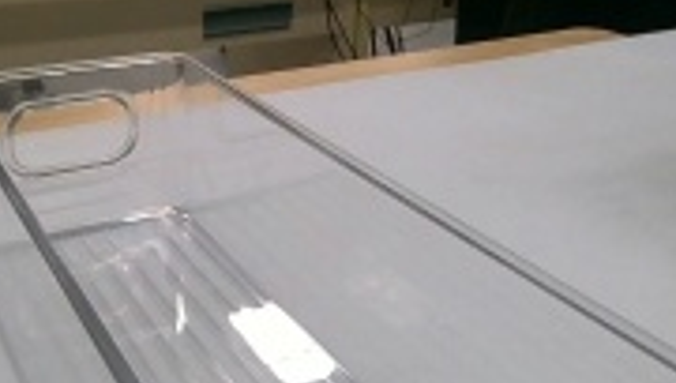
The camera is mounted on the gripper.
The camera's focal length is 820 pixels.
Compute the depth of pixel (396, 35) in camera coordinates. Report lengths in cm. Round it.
188 cm
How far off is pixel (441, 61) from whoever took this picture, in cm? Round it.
69 cm
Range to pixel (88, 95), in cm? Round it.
31 cm
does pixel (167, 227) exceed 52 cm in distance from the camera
No
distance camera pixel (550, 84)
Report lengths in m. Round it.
0.58 m
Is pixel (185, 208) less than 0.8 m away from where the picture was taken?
Yes
